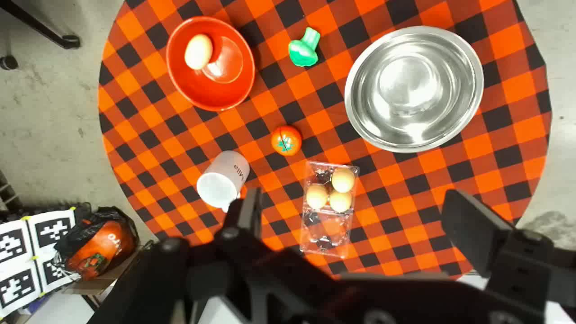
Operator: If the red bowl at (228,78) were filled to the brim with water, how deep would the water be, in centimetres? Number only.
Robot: 5.4
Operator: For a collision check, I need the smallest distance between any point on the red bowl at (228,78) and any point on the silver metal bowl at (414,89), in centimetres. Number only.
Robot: 15.8
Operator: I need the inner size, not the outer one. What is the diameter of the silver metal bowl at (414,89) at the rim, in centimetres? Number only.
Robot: 18.1
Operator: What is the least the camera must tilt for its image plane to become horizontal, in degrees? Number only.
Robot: 31
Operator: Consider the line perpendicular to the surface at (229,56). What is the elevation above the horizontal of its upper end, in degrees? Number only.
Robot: 89
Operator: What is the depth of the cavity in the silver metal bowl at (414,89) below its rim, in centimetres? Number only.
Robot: 7.5
